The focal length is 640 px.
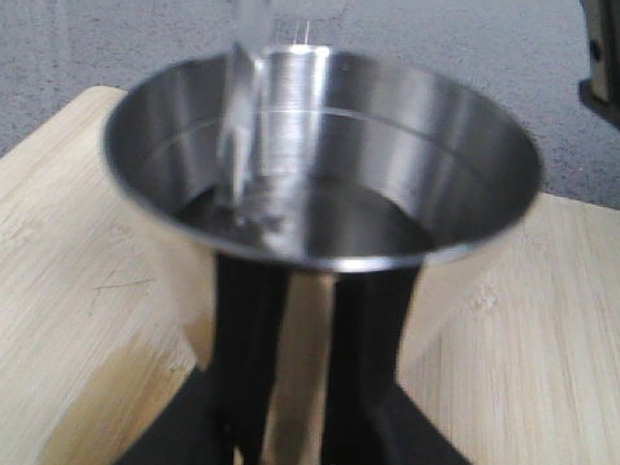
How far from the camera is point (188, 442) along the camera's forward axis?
83 millimetres

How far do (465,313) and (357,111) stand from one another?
0.15 meters

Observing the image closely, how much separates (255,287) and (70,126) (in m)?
0.25

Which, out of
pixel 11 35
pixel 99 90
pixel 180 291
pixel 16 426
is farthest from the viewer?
pixel 11 35

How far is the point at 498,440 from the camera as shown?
18.5cm

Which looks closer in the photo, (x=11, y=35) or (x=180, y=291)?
(x=180, y=291)

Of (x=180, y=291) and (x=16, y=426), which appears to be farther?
(x=16, y=426)

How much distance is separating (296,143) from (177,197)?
0.060 ft

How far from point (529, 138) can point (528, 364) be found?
15.9cm

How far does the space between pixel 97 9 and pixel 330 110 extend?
0.40 m

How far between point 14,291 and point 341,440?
0.15 m

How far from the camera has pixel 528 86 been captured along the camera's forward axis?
1.472ft

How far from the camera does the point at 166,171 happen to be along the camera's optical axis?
77mm

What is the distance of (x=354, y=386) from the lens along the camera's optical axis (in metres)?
0.07

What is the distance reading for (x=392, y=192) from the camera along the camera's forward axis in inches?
3.38

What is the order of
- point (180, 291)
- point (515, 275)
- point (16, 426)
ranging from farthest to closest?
point (515, 275), point (16, 426), point (180, 291)

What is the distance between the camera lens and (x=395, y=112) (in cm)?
8.3

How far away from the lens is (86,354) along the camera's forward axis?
0.600 feet

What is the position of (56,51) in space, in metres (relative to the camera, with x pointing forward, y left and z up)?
(0.372, 0.149, 0.107)

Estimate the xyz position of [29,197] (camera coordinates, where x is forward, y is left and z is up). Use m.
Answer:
(0.233, 0.103, 0.013)

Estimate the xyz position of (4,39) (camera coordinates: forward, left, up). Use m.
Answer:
(0.374, 0.181, 0.114)

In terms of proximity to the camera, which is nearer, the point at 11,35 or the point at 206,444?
the point at 206,444

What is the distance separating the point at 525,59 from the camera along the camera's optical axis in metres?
0.49
